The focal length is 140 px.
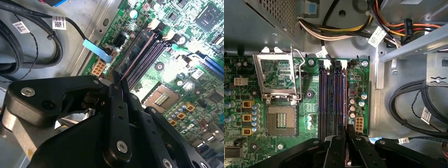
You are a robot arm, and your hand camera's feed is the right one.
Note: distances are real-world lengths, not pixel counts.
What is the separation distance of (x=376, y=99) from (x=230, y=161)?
8.82 inches

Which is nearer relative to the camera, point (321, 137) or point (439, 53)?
point (439, 53)

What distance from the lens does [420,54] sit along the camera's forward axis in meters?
0.15

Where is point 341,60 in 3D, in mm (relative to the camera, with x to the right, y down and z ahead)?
(7, -34, 184)

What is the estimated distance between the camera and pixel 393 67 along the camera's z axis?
181 mm

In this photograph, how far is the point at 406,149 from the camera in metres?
0.09

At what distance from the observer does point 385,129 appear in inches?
8.11

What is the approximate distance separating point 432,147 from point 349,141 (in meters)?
0.16

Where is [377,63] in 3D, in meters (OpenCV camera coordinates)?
(0.058, -0.031, 0.192)

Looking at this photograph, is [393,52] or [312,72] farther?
[312,72]

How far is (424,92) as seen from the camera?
17.6cm

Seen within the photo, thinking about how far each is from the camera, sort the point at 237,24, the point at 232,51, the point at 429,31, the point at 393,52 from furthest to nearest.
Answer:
the point at 232,51, the point at 429,31, the point at 393,52, the point at 237,24

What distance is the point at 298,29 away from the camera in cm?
17.0

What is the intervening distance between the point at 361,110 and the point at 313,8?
0.16m

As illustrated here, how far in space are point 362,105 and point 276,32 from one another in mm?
128

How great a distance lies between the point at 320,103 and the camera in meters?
0.18

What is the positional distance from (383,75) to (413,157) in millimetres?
125

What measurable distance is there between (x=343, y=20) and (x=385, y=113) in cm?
14.7

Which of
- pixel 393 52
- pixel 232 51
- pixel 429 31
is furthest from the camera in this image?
pixel 232 51

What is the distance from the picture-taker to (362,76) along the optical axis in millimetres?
188

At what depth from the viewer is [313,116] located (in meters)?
0.19

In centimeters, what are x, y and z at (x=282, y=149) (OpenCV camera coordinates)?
(-7.5, 8.9, 19.0)

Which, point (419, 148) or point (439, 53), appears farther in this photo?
point (419, 148)
